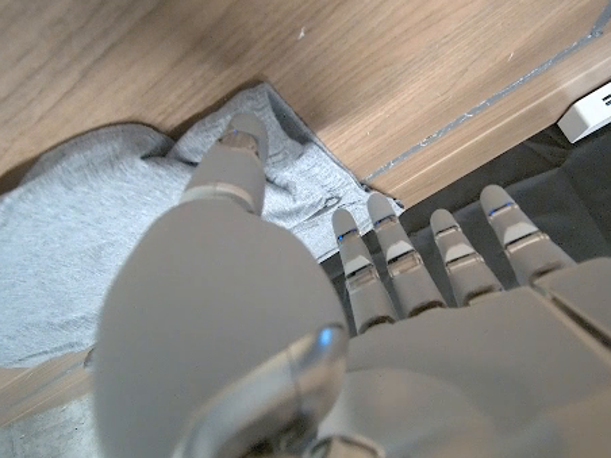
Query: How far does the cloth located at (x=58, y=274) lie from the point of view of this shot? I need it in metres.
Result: About 0.259 m
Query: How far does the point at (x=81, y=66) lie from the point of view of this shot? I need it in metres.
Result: About 0.138 m
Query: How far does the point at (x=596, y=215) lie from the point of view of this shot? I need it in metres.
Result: About 0.440 m
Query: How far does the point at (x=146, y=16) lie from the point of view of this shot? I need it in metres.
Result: About 0.130 m
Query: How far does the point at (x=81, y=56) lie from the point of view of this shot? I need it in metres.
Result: About 0.134 m
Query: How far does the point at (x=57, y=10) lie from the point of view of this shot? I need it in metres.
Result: About 0.119 m
